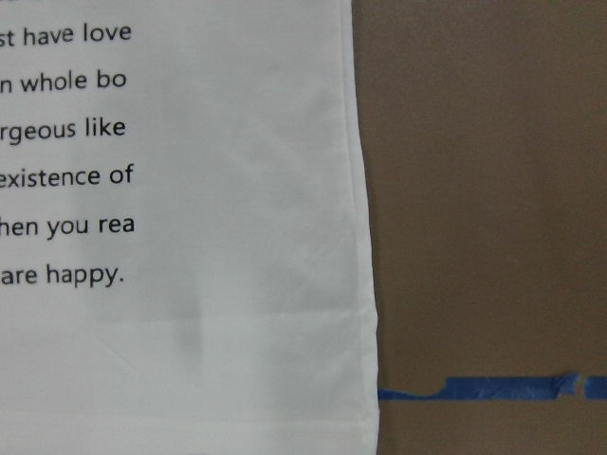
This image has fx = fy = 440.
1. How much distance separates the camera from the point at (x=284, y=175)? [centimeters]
19.7 cm
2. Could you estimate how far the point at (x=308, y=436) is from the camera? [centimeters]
19.3 cm
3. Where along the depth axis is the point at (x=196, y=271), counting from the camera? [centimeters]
19.8 cm
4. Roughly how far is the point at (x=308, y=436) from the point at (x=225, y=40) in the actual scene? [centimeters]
18.2 cm
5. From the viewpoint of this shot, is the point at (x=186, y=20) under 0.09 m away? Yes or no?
no
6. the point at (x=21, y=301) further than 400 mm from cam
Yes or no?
no
